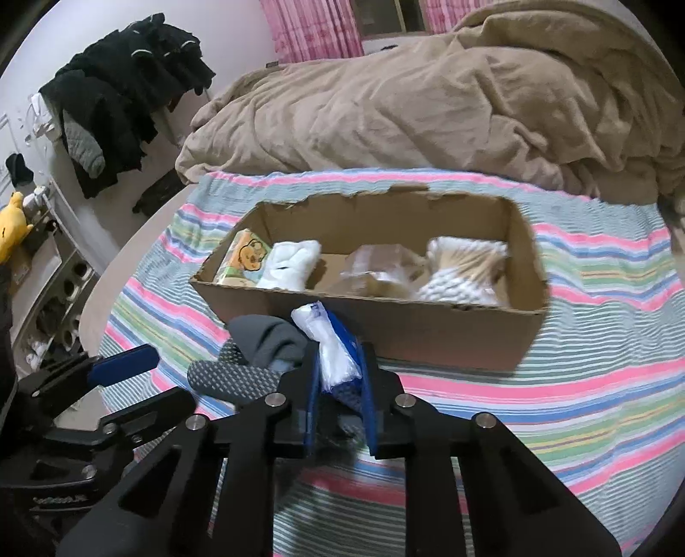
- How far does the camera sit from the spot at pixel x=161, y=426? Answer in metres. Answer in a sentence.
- The distance between the lens and the spot at pixel x=161, y=426 is 0.088m.
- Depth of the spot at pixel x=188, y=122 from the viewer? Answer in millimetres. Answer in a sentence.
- Seen from the camera, the spot at pixel x=188, y=122 lies at a depth of 1355mm.
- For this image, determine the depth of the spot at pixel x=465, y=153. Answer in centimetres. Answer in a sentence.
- The depth of the spot at pixel x=465, y=153 is 28.4cm.
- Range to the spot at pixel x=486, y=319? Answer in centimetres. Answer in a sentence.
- In this image, the depth of the spot at pixel x=486, y=319 is roughly 11.6cm.
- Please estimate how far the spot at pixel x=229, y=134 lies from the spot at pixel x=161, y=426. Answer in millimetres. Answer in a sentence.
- Going straight from the spot at pixel x=229, y=134 to the spot at pixel x=161, y=426 covers 594mm.
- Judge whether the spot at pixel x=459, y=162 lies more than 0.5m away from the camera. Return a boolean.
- False
